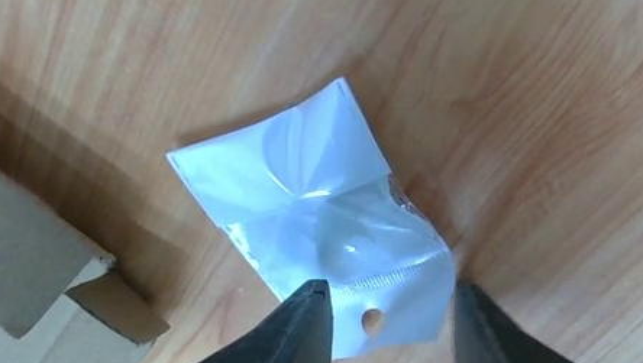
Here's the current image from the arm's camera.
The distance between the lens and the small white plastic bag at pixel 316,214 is 14.1 cm.
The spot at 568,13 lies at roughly 10.8 cm from the camera.
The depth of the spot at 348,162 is 13.3 cm.
